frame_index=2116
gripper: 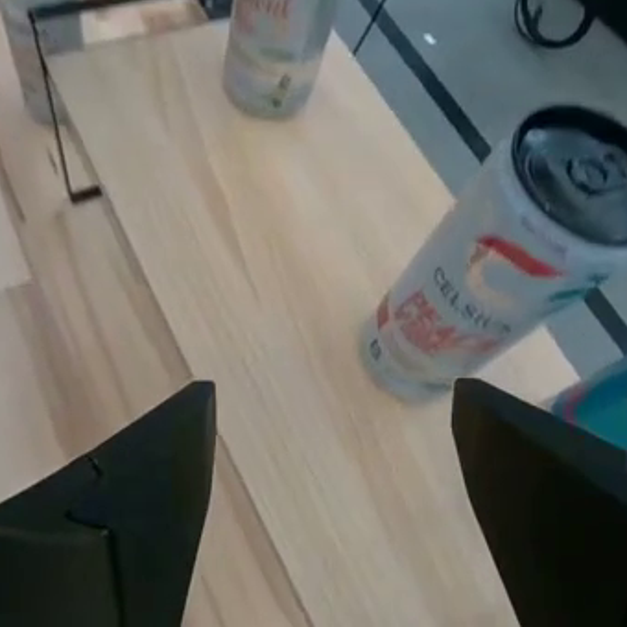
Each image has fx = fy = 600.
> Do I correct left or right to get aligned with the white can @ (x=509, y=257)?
My answer: right.
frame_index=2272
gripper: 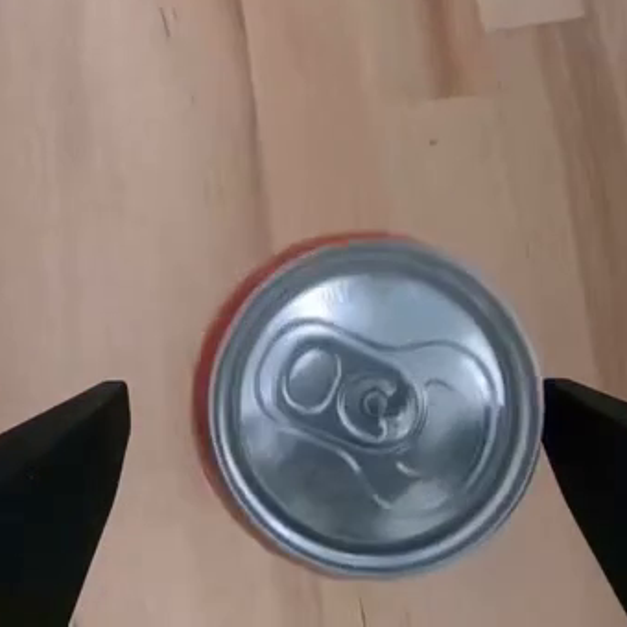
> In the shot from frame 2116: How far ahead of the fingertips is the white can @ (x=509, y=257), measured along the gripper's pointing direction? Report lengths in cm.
9.4 cm in the pointing direction.
